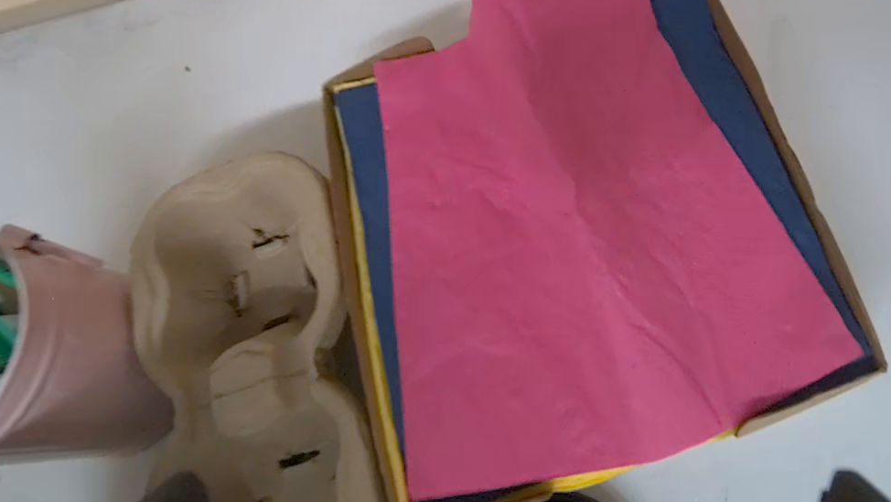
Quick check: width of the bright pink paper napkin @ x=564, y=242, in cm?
Approximately 17.5cm.
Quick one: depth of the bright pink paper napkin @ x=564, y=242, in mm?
Looks like 278mm.
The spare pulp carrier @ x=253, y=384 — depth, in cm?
28.3cm.
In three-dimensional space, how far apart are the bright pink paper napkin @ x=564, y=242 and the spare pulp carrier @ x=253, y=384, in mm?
About 156mm, straight-line.
